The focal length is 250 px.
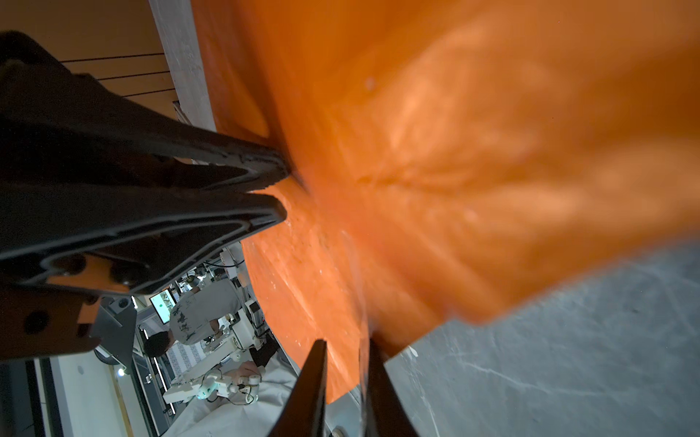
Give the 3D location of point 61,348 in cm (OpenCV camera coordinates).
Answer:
(-10.6, 4.9, 9.2)

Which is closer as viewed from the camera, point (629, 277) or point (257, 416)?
point (629, 277)

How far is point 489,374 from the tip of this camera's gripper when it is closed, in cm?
12.4

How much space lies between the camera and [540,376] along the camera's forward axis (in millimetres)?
130

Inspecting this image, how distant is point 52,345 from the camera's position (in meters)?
0.090

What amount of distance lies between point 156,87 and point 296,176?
0.666 metres

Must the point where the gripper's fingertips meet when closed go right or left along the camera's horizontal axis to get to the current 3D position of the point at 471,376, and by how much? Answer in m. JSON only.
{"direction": "right", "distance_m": 0.091}

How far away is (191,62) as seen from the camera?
0.376m

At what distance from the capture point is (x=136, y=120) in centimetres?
7.8

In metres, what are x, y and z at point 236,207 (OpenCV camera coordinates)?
(-0.035, -0.001, 0.080)

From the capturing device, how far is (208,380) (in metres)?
0.783

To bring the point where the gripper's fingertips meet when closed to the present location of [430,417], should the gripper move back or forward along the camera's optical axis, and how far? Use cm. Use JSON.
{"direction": "forward", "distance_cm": 14.4}

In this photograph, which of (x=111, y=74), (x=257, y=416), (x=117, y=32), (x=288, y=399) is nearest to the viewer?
(x=288, y=399)

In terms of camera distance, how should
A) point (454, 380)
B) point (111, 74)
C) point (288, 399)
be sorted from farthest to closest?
1. point (111, 74)
2. point (454, 380)
3. point (288, 399)

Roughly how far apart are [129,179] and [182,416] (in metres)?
1.094

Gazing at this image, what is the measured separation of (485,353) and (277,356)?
41.22 inches

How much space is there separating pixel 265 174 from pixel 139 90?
0.655 meters

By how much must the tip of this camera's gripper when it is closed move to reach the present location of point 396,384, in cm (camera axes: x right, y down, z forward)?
(6.0, 12.6, 17.2)

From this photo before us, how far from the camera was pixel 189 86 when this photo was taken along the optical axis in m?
0.440

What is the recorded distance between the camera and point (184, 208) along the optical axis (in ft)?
0.246

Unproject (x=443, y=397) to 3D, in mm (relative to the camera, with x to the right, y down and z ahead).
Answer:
(85, 149, 208)

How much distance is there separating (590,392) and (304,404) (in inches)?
5.48

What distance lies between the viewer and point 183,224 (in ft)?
0.262

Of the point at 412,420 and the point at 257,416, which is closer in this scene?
the point at 412,420

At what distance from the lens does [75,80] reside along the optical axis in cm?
7.7

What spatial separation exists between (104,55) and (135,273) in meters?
0.608
